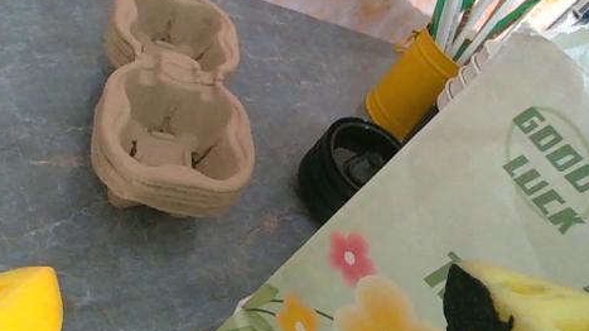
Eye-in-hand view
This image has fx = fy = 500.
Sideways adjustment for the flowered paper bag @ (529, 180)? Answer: Around 8.4 cm right.
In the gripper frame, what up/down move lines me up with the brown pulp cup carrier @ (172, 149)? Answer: It's 11.5 cm down in the gripper's frame.
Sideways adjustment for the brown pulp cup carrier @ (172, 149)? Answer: Around 5.7 cm left.
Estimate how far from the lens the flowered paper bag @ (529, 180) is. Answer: Maybe 14.8 cm.
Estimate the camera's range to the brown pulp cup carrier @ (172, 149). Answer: I'd estimate 36.4 cm.
